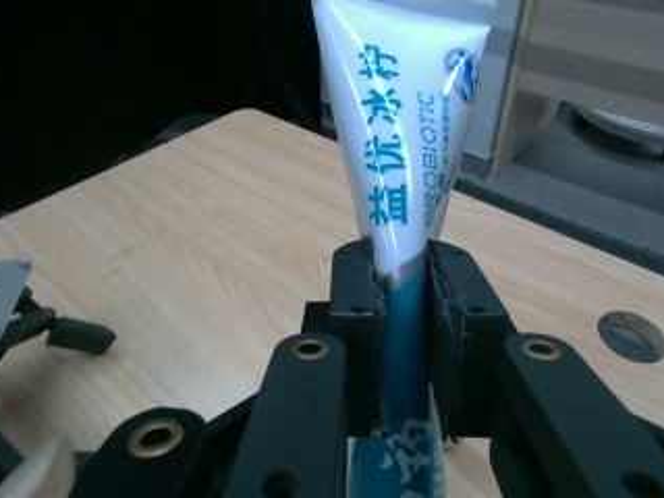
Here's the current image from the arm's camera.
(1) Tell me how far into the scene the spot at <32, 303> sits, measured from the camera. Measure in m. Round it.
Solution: 0.32 m.
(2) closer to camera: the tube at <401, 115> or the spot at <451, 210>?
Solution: The tube at <401, 115>.
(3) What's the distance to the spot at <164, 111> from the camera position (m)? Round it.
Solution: 1.46 m.
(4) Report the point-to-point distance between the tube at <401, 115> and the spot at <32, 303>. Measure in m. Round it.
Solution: 0.33 m.
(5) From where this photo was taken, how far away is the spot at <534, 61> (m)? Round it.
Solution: 1.24 m.
